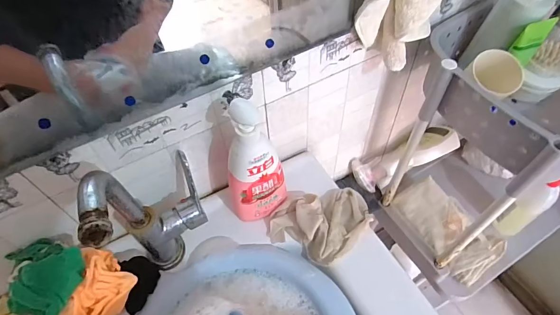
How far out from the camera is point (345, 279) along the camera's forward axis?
501mm

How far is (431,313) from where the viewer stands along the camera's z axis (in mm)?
464

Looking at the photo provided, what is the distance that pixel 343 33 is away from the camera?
47.7 cm

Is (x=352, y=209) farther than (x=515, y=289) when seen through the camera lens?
No

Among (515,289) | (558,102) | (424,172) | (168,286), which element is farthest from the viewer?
(515,289)

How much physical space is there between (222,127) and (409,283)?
0.34 m

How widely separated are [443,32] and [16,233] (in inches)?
26.17

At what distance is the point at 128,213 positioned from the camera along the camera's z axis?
405 mm

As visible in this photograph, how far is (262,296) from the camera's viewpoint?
19.79 inches

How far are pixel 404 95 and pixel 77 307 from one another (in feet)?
2.08

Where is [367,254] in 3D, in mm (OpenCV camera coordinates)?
(126, 140, 504)

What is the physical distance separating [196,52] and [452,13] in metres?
0.44

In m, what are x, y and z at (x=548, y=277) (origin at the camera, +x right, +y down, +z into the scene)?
(0.868, 0.389, 1.123)

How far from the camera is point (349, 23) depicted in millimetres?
465

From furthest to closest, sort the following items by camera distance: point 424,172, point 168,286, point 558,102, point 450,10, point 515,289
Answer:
point 515,289, point 424,172, point 558,102, point 450,10, point 168,286

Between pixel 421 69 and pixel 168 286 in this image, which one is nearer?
pixel 168 286

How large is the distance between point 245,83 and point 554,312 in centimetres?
131.4

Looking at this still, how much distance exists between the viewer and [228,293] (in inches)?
19.74

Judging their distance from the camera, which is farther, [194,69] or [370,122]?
[370,122]

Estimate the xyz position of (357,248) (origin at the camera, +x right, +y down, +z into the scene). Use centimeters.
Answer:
(11.3, 13.4, 51.0)

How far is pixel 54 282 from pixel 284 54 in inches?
15.03

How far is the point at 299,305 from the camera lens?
0.49 metres

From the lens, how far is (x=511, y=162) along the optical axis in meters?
0.49
